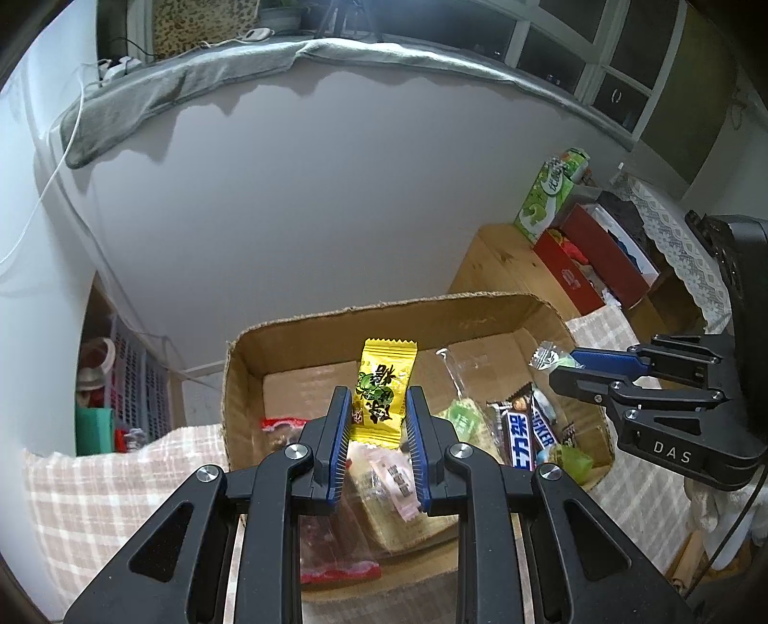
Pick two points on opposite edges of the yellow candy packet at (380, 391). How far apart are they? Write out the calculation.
Physical span ≈ 4.6 cm
Endpoints: (371, 443), (391, 340)
Span in pixels = √((391 - 371)² + (443 - 340)²) = 105 px
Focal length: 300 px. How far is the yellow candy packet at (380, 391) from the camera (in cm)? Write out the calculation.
Depth = focal length · physical span / span in pixels = 300 · 4.6 / 105 = 13.1 cm
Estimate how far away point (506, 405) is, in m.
0.198
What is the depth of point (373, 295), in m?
0.888
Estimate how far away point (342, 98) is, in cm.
37.5
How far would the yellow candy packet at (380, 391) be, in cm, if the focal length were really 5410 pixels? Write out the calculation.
Depth = focal length · physical span / span in pixels = 5410 · 4.6 / 105 = 237.0 cm
